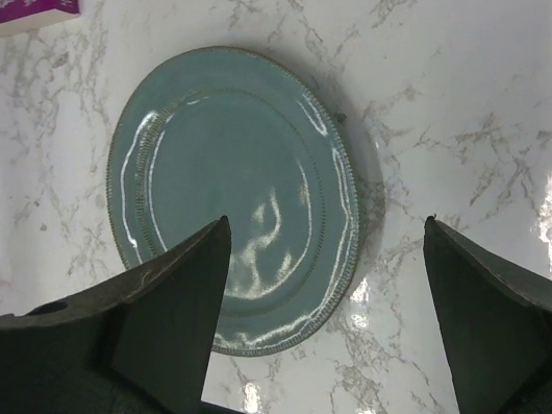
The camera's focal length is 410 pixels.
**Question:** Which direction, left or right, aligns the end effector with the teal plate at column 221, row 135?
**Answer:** left

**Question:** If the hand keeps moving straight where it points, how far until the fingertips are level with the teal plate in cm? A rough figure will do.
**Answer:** 13 centimetres

